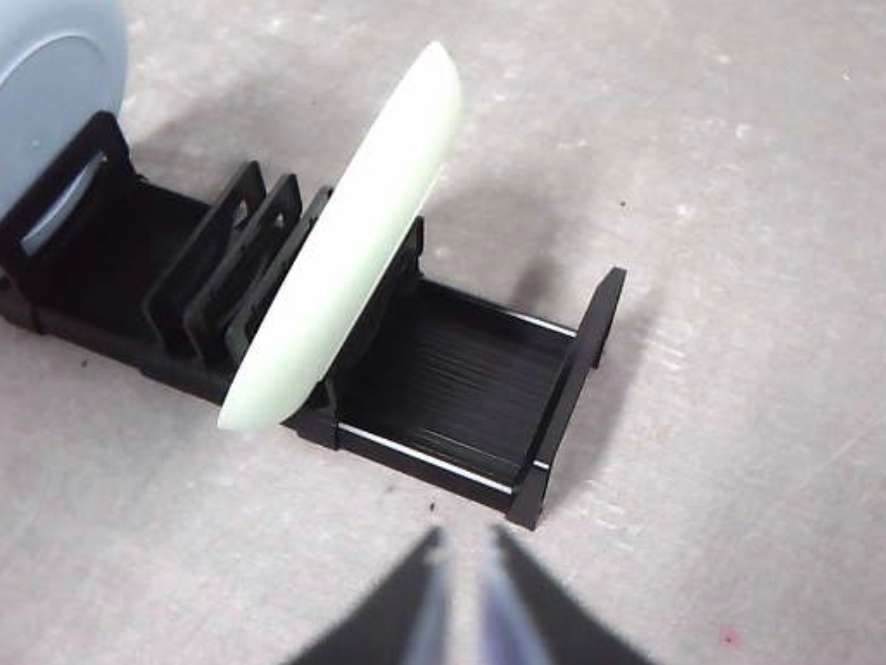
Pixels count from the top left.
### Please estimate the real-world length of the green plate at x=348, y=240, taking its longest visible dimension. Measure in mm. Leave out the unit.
168

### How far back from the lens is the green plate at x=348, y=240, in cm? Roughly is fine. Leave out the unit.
27

